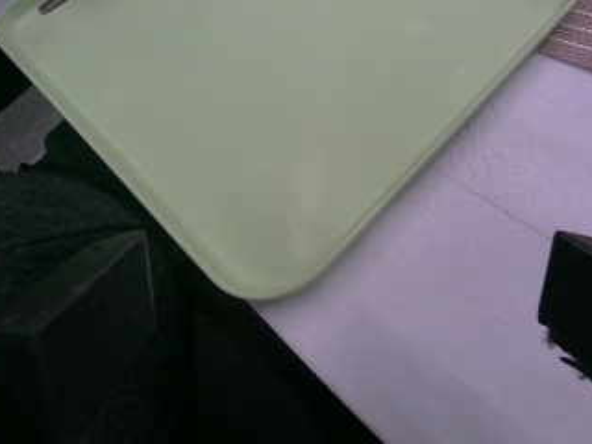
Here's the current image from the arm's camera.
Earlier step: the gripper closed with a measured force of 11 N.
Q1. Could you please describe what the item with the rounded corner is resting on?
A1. The light green tray appears to be resting on the white surface, with one side extending over the dark area beside it.

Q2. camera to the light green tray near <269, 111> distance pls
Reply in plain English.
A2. 23.8 centimeters.

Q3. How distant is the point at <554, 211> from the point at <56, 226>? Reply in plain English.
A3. About 25.4 centimeters.

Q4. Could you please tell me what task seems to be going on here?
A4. Possibly handling or approaching a tray

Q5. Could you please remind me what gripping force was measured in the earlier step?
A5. The gripping force measured in the earlier step was 11 N.

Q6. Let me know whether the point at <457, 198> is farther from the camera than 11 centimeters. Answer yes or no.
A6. Yes

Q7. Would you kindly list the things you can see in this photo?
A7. I can see a light green tray, a white surface, part of a woven-looking brownish item, some dark material and the dark gripper fingers.

